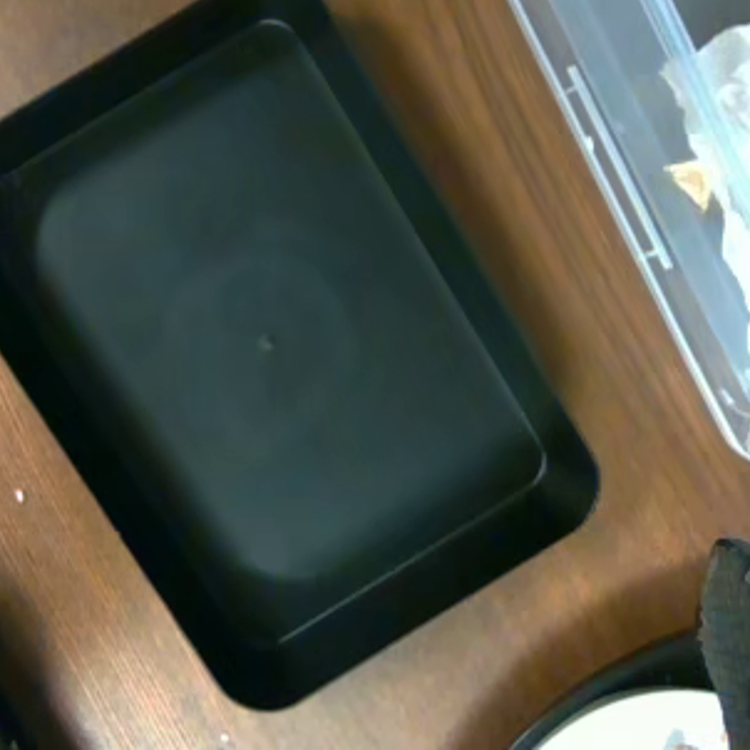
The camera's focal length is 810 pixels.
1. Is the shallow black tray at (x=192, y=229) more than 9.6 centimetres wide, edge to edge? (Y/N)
Y.
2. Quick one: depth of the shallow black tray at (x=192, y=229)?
36.4 centimetres.
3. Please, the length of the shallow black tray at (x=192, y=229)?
27.9 centimetres.
